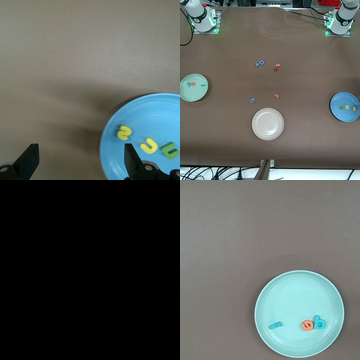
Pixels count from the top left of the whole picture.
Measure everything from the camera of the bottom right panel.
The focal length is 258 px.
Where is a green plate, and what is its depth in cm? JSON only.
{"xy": [297, 292], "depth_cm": 58.3}
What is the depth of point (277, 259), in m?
0.574
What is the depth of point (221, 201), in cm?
55.1
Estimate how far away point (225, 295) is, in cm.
58.2
